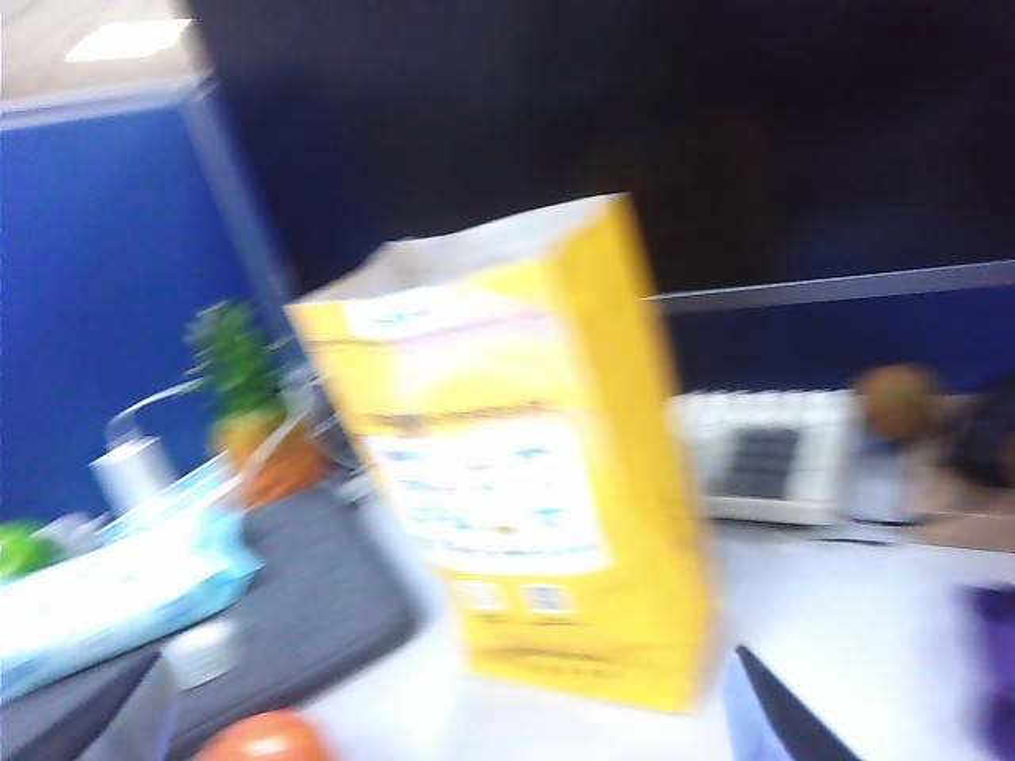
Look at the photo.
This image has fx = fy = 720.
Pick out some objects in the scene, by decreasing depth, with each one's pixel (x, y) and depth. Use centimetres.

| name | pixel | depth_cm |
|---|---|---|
| white bottle cap | [135, 473] | 76.3 |
| pineapple figurine | [233, 357] | 71.6 |
| green ball | [21, 552] | 65.1 |
| light blue tissue pack | [154, 577] | 57.8 |
| white keyboard | [757, 455] | 55.9 |
| brown round object | [898, 400] | 55.7 |
| black monitor | [754, 143] | 46.8 |
| yellow paper bag | [506, 384] | 33.8 |

